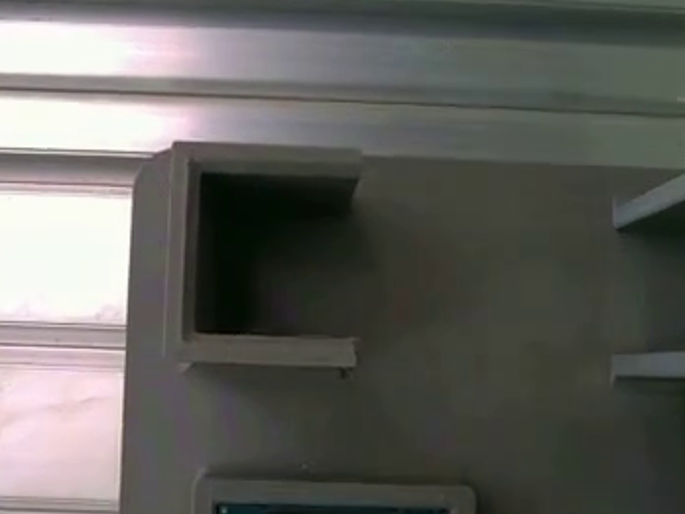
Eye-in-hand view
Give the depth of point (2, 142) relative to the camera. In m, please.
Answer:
0.18m.
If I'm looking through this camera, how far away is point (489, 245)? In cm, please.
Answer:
18cm.
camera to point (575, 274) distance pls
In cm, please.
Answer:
18cm.
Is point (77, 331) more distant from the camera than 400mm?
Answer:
No.
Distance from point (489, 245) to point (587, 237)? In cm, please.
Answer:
2cm.
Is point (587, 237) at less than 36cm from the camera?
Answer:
Yes.
